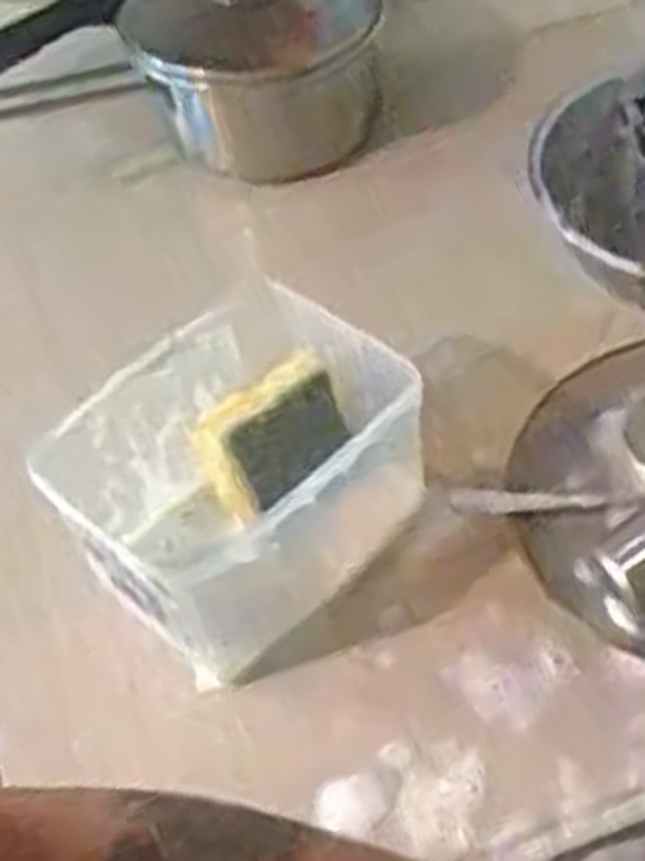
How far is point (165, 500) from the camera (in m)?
0.607
